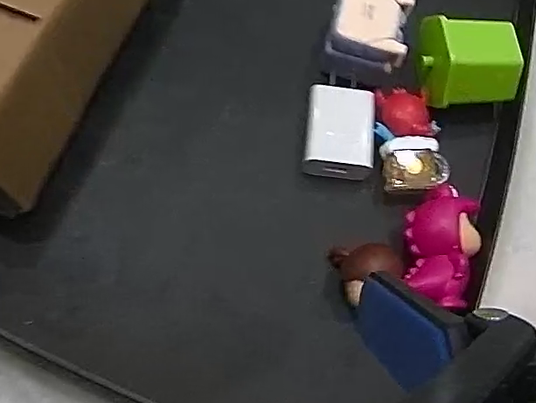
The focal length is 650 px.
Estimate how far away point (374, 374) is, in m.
0.31
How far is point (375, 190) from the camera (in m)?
0.35
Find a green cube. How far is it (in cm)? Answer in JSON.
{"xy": [472, 60], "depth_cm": 32.8}
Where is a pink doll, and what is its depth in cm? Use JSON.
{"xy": [439, 244], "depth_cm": 30.6}
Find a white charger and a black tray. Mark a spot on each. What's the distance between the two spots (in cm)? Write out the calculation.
White charger: at (338, 131), depth ~ 34.7 cm
Black tray: at (222, 207), depth ~ 35.4 cm
Gap in the image plane ~ 7.5 cm
Depth gap = 35.4 - 34.7 = 0.7 cm
Straight-line distance = sqrt(gap in the image plane**2 + depth gap**2) = sqrt(7.5**2 + 0.7**2) = 7.5 cm
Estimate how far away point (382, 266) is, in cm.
30.4
